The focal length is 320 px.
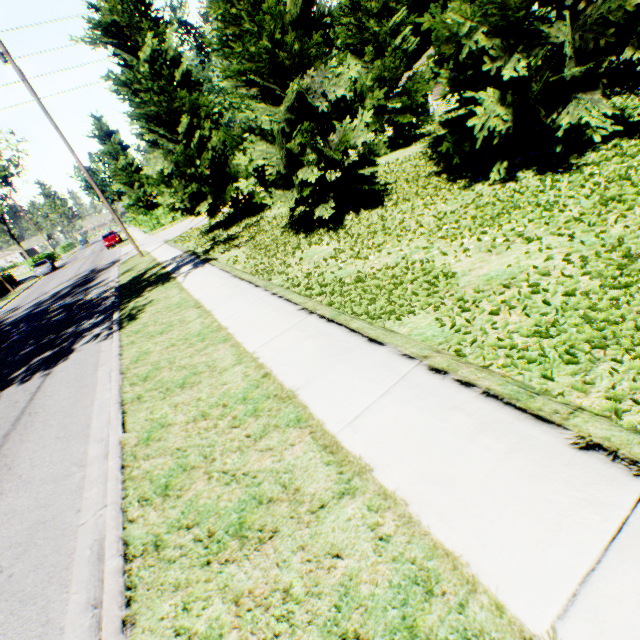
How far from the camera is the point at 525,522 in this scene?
1.89 meters

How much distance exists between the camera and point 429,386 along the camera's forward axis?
301 centimetres

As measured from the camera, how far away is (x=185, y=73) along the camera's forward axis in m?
13.9

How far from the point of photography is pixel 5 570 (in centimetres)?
311

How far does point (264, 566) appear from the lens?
219 cm

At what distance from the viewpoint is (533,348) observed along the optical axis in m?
3.03

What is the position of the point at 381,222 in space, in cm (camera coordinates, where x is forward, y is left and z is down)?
(795, -153, -242)

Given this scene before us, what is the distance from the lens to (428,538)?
78.4 inches

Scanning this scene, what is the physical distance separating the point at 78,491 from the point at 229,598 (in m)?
2.73

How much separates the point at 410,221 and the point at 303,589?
23.4 ft

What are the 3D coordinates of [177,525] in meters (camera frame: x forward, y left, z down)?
(2.71, 1.21, 1.74)

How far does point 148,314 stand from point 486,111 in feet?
28.9

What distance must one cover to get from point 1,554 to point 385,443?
13.6 feet

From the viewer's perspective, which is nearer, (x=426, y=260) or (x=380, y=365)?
(x=380, y=365)

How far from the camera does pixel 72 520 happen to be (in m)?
3.36

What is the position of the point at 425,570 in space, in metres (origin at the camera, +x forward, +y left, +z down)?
(1.86, -0.61, 1.46)

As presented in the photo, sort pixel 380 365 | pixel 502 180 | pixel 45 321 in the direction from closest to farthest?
1. pixel 380 365
2. pixel 502 180
3. pixel 45 321

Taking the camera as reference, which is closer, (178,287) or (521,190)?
(521,190)

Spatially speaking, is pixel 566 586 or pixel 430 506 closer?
pixel 566 586

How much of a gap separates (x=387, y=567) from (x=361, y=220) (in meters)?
8.18

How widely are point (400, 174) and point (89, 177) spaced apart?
15749 mm

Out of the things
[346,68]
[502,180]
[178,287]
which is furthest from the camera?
[178,287]

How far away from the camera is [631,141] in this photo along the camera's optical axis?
6.56m
